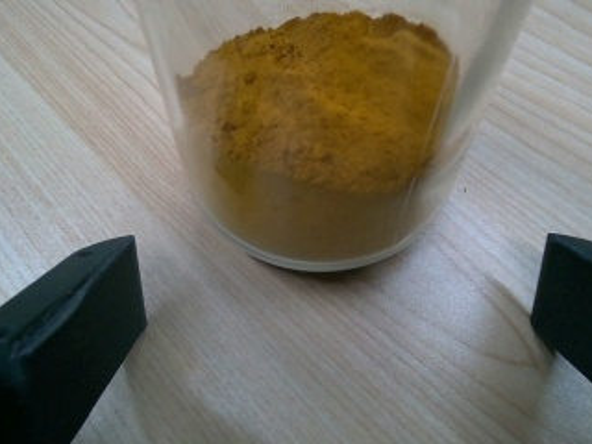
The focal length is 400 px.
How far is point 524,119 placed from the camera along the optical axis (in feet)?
0.44

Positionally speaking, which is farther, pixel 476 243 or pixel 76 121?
pixel 76 121

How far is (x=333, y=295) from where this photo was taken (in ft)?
0.38

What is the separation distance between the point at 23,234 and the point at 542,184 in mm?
166

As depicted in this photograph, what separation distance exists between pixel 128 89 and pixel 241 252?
0.08m

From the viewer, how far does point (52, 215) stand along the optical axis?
5.23 inches

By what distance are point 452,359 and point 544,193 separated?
6.0 centimetres

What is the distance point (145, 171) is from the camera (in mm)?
138

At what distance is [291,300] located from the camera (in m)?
0.12

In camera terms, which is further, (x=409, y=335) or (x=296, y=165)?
(x=409, y=335)

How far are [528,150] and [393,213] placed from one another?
0.07 meters

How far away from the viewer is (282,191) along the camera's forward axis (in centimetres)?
8.7

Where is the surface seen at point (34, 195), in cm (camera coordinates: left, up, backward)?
(8.9, 0.9, -13.7)

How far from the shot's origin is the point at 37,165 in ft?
0.47

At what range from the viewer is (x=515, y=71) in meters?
0.14

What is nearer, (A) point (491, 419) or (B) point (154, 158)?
(A) point (491, 419)

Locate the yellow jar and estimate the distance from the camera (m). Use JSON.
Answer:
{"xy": [324, 139], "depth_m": 0.078}

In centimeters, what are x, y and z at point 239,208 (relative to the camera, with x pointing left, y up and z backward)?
(1.4, 0.3, -9.8)
